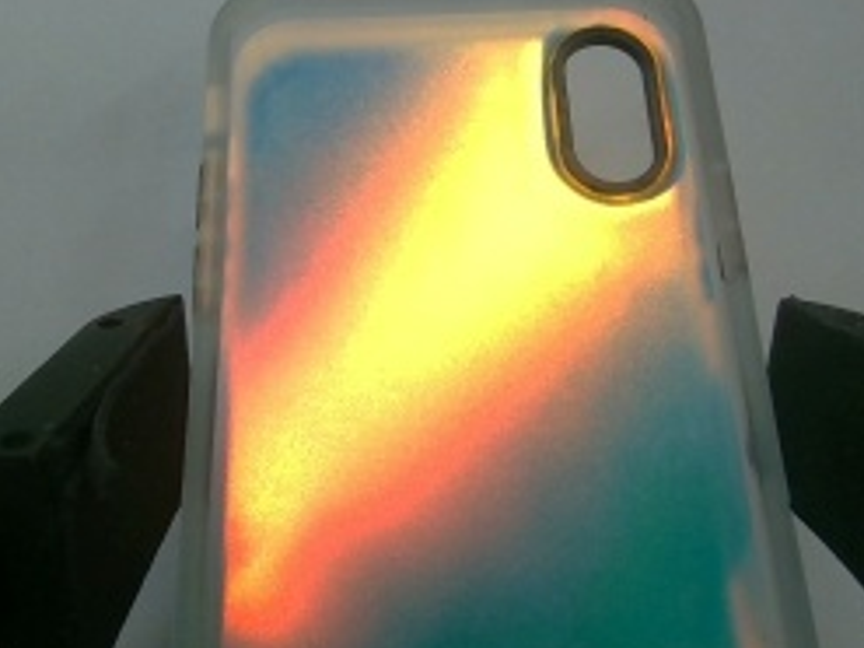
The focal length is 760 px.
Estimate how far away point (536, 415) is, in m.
0.084
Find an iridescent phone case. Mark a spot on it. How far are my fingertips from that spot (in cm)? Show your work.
Where the fingertips would meet: at (467, 376), depth ≈ 11.2 cm
Iridescent phone case: at (494, 569), depth ≈ 7.9 cm
Forward = object depth - fingertip depth = 7.9 - 11.2 = -3.3 cm
Right of the fingertips ≈ 0.0 cm
Down from the fingertips ≈ 1.8 cm
Straight-line distance = √(forward² + right² + down²) = √((-3.3)² + 0.0² + 1.8²) = 3.8 cm
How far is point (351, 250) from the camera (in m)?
0.092
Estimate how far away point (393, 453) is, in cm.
8.4
